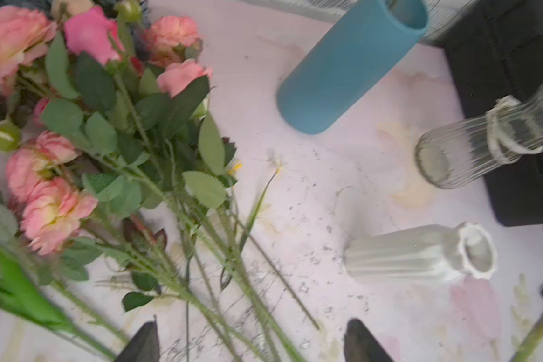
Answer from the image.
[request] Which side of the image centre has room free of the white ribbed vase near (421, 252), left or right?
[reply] left
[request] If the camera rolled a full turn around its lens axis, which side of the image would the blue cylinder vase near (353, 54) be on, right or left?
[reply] right
